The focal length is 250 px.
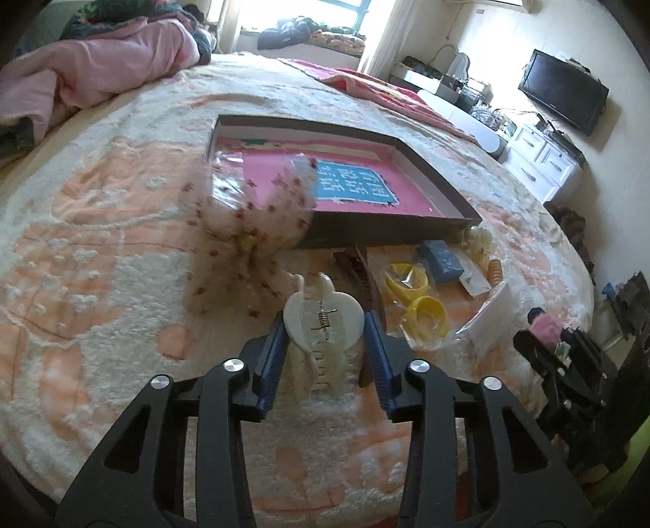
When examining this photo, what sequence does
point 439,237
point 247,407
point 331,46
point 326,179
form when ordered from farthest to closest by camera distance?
point 331,46 → point 326,179 → point 439,237 → point 247,407

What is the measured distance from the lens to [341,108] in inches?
21.91

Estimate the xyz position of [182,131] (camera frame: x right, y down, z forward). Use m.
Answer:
(-0.218, -0.196, 0.303)

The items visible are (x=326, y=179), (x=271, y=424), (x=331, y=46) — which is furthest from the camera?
(x=331, y=46)

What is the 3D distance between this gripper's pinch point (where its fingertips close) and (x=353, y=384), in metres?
0.045

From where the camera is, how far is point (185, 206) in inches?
7.64

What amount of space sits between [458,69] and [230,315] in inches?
124.84

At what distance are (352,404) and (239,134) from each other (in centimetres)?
34.2

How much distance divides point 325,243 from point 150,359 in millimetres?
153

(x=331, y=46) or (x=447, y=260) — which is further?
(x=331, y=46)

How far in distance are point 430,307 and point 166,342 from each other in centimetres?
17.8

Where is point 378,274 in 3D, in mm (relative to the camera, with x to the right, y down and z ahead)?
(44, 13, 204)

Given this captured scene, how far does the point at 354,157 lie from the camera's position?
355 mm

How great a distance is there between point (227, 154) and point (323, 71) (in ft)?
3.796

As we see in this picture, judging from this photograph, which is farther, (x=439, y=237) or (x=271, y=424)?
(x=439, y=237)

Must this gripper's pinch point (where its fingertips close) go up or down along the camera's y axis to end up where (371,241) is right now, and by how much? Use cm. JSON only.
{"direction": "up", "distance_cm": 5.0}

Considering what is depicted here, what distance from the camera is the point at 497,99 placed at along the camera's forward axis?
152.7 centimetres

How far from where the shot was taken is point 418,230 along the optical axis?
227 millimetres

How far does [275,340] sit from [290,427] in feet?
0.196

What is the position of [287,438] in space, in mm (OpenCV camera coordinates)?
(-19, 94, 106)

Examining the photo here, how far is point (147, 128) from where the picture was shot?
0.932ft

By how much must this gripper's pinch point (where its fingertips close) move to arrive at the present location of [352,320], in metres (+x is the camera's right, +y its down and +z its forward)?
(0.013, -0.006, -0.018)

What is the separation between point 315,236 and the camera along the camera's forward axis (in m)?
0.191

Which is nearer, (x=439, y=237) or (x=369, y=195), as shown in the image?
(x=439, y=237)

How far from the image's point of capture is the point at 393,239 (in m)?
0.225

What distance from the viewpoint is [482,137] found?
1.484m

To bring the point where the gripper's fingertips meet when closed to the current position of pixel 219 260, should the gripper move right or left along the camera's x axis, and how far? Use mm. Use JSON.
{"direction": "left", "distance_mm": 55}
